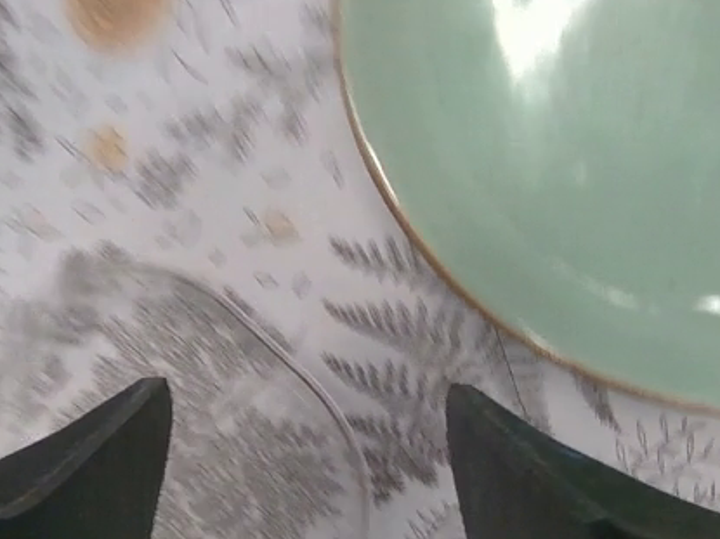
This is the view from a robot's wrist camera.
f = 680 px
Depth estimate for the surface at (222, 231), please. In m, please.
0.222 m.
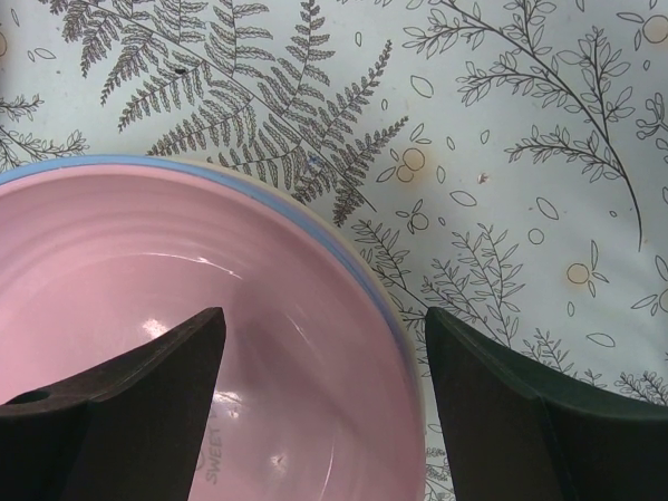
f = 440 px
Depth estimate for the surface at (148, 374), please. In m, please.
0.087 m.
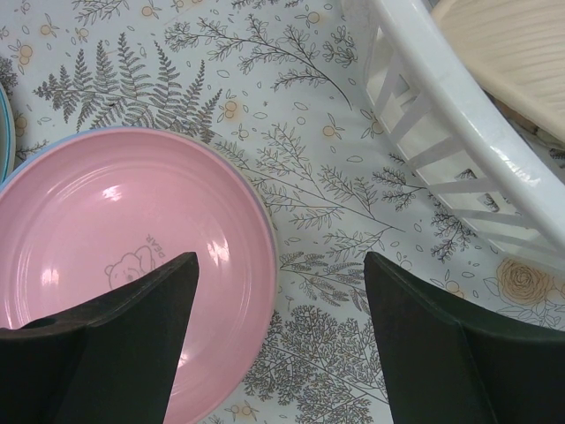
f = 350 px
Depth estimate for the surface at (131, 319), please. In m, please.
0.086 m.
